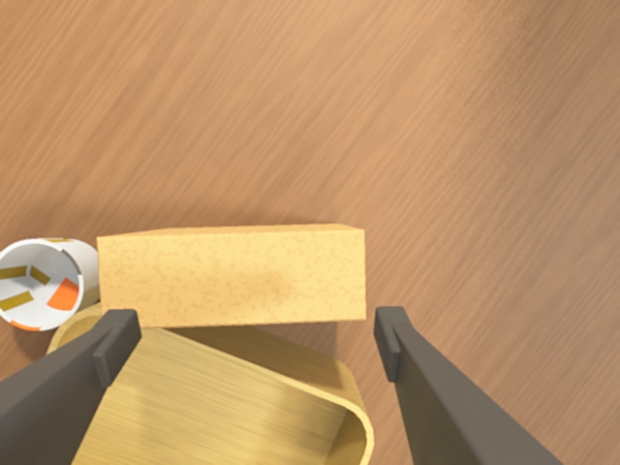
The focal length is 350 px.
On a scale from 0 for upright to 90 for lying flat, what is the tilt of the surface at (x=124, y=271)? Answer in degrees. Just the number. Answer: 90
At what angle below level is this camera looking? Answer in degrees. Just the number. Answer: 86
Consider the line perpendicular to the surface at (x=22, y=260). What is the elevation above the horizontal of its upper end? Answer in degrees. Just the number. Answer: 5
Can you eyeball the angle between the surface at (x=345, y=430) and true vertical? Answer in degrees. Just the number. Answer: 0
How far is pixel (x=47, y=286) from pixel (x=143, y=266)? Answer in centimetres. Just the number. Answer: 9.7
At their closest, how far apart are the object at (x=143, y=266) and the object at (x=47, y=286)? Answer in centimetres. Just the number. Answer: 3.0
